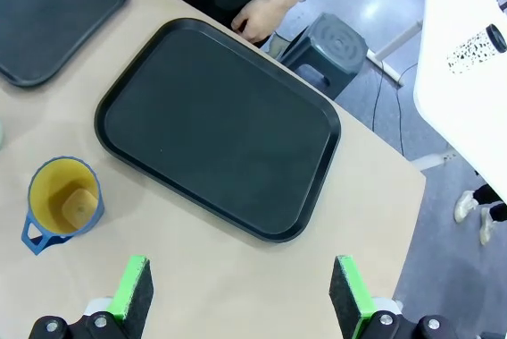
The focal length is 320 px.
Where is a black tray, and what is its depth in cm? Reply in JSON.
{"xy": [202, 114], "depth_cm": 47.1}
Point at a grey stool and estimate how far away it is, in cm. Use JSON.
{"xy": [327, 45], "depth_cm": 123.6}
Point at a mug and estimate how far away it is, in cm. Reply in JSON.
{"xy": [65, 203], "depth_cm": 37.2}
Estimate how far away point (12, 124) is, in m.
0.372
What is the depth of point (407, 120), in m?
1.833
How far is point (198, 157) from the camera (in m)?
0.453
